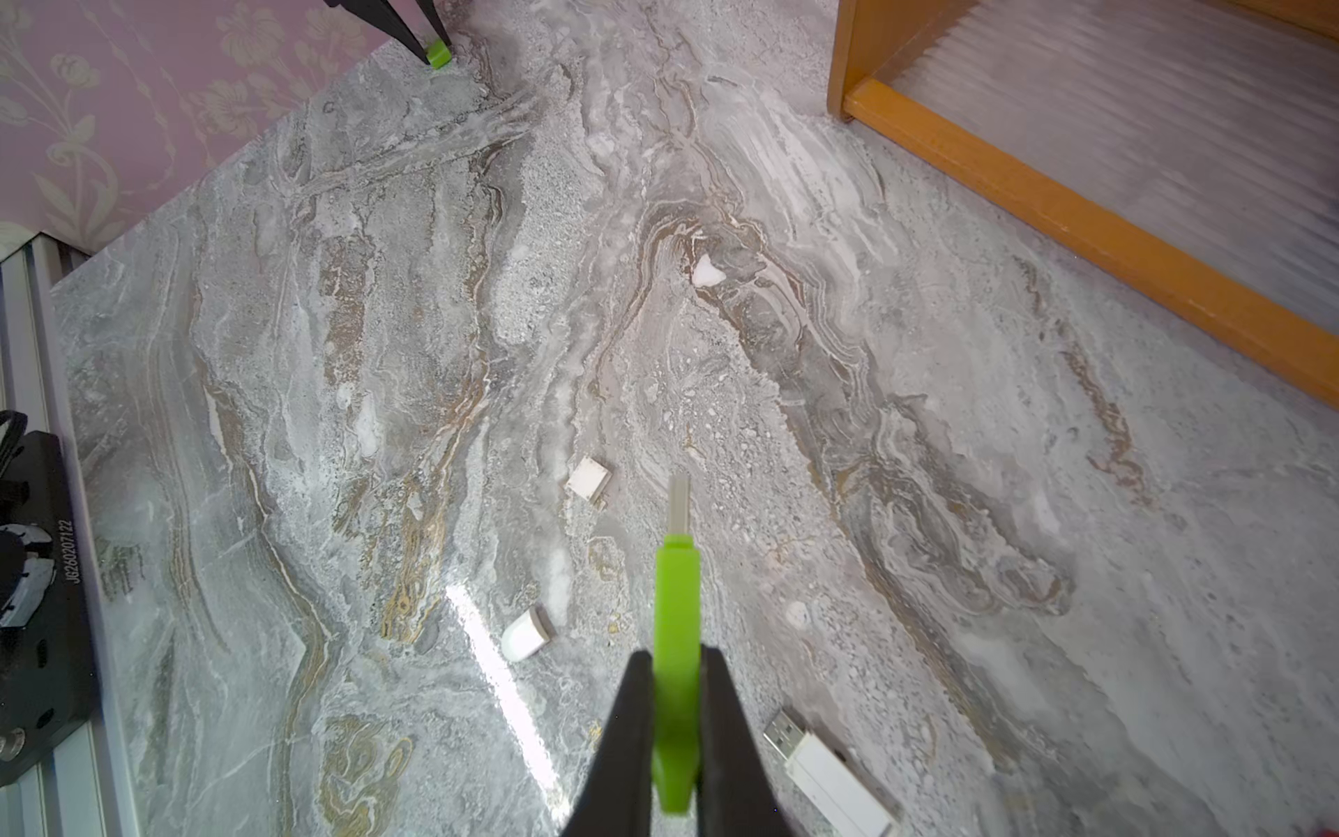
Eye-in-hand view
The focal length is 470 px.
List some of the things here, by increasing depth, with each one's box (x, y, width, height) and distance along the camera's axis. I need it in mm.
small green object: [652, 475, 48, 339], 75 mm
small white plastic piece: [764, 711, 137, 126], 177 mm
small white plastic piece: [501, 607, 50, 56], 219 mm
small white plastic piece: [567, 456, 43, 47], 239 mm
wooden frame: [828, 0, 511, 408], 261 mm

